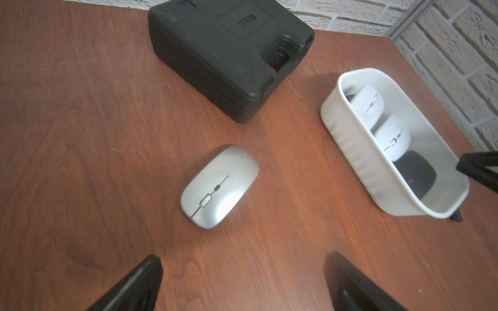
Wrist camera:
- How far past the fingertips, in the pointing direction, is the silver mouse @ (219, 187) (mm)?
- about 106 mm
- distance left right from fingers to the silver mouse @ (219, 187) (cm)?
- 3.0 cm to the left
